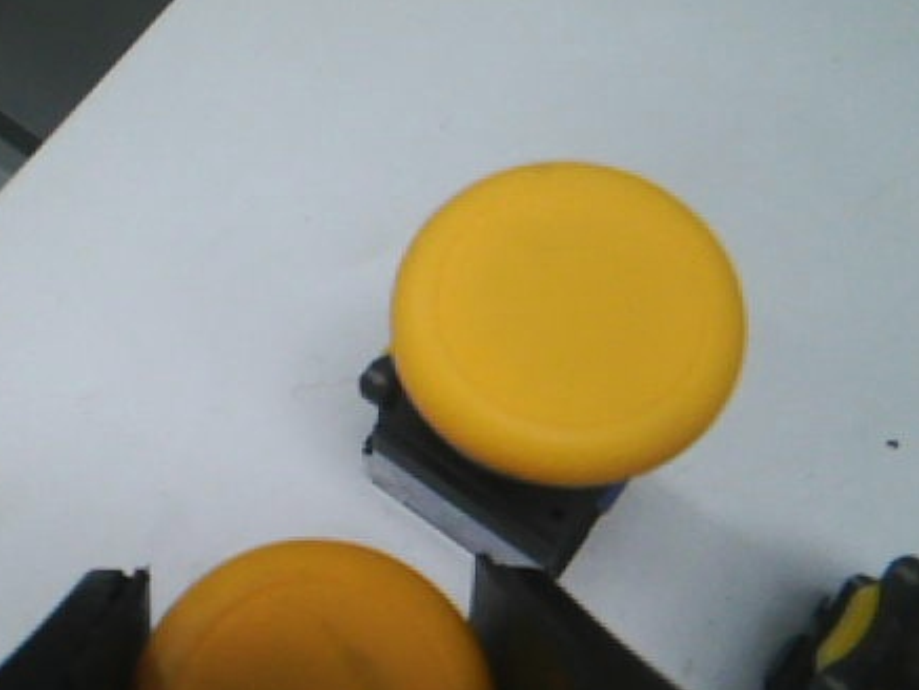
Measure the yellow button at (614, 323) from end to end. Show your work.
Actual size ≈ 3.8 cm
Endpoints: (392, 323), (743, 323)
Size in the image = 743 - 392 = 351 px
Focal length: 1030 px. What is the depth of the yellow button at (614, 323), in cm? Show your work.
Depth = focal length * actual size / size in the image = 1030 * 3.8 / 351 = 11.2 cm
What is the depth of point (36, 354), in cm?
19.6
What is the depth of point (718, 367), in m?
0.110
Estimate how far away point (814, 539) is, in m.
0.178
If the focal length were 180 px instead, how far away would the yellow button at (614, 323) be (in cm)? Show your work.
Depth = focal length * actual size / size in the image = 180 * 3.8 / 351 = 1.9 cm
